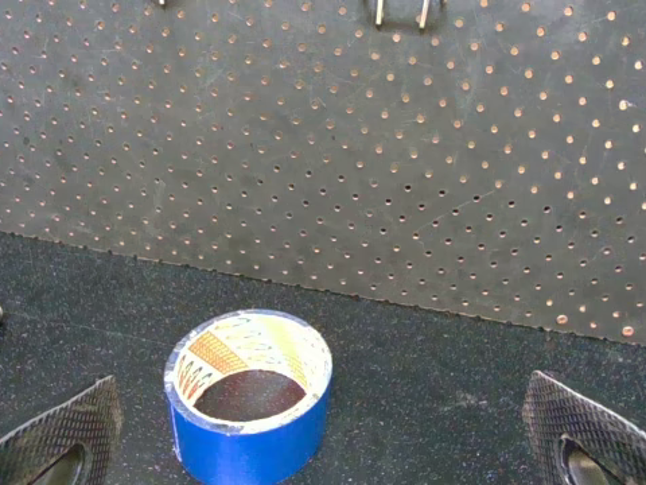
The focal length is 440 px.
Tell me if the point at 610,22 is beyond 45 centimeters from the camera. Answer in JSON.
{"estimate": false}
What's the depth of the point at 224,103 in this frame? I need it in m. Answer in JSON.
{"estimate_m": 0.335}
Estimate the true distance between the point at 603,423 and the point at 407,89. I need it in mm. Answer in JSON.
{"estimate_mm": 272}
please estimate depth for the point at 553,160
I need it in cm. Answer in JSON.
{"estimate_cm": 31.0}
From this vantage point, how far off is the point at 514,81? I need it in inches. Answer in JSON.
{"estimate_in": 11.6}
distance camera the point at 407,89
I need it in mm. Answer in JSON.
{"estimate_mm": 309}
